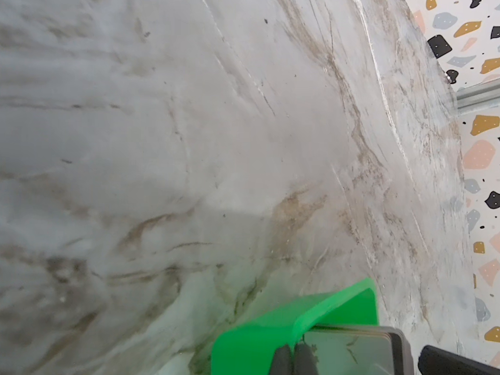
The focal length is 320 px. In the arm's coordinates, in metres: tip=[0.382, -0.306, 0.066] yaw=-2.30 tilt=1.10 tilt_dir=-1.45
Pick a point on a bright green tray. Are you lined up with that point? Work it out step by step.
Bright green tray: pixel (244, 347)
Where the gripper would land, going straight down: (187, 342)
Offset right in the image ≈ 0.006 m
Offset up in the image ≈ 0.000 m
Image right, in the arm's axes = (cos(yaw), sin(yaw)) = (cos(-2.30), sin(-2.30)) = (-0.666, -0.746)
Image up, in the arm's axes = (-sin(yaw), cos(yaw)) = (0.746, -0.666)
Move = offset right · image right + offset up · image up = 0.006 · (-0.666, -0.746) + 0.000 · (0.746, -0.666) = (-0.004, -0.004) m
Goal = tip + move = (0.382, -0.306) + (-0.004, -0.004) = (0.378, -0.310) m
Distance to move = √((-0.004)² + (-0.004)²) = 0.006 m
Lined up (within 0.02 m)? 0.006 < 0.02, so yes
